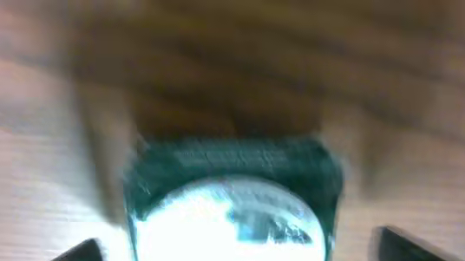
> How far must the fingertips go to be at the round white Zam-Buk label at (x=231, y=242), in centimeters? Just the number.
1.7
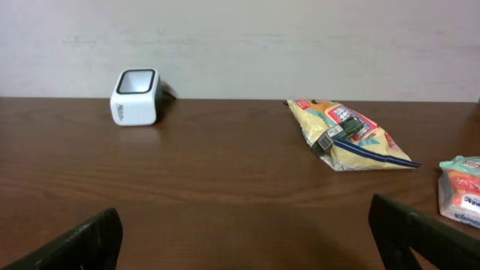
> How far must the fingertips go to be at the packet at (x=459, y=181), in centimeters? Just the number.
35.2
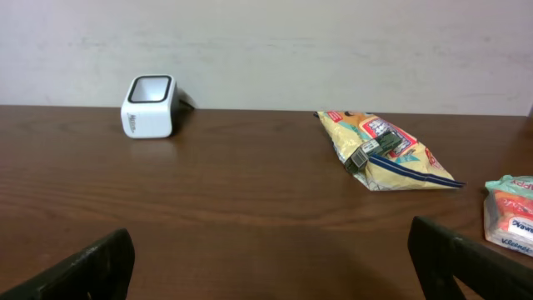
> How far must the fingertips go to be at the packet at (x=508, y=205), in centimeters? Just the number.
34.8
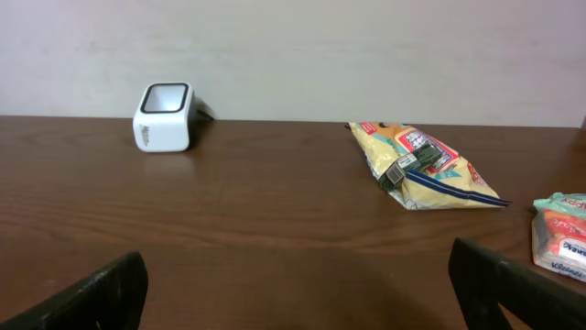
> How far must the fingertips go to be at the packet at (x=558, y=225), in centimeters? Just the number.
34.8
